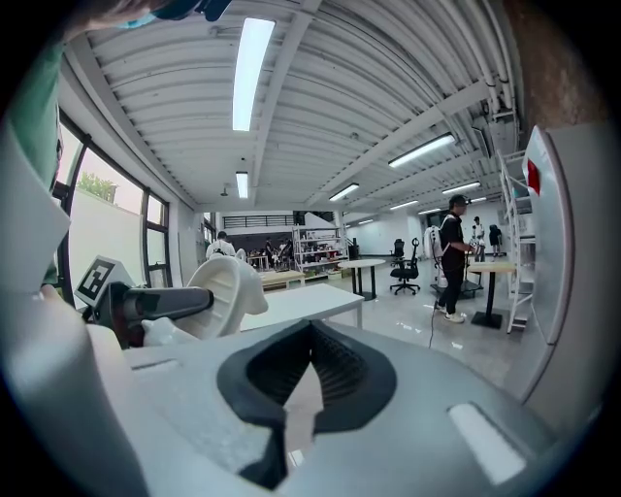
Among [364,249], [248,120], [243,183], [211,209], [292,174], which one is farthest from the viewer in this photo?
[364,249]

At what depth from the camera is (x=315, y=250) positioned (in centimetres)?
480.2

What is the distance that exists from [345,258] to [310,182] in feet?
8.814

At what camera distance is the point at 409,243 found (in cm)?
498.2

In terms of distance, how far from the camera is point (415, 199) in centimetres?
450.1

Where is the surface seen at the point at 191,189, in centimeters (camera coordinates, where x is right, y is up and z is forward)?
(-296.0, 141.5, 281.5)

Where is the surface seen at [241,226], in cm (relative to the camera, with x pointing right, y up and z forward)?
(-267.6, 78.6, 507.0)

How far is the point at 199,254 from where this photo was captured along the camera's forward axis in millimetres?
2961

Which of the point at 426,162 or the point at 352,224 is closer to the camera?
the point at 426,162

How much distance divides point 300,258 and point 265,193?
7.337ft

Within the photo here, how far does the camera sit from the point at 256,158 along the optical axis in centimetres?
206.9

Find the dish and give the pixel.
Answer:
[218, 291]

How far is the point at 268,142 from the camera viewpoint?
6.341ft

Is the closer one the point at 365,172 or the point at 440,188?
the point at 365,172

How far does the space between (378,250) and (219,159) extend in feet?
19.023

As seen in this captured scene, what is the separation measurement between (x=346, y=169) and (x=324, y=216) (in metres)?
2.615

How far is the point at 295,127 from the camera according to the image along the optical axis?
1704 millimetres

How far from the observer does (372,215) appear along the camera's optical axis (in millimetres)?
5460
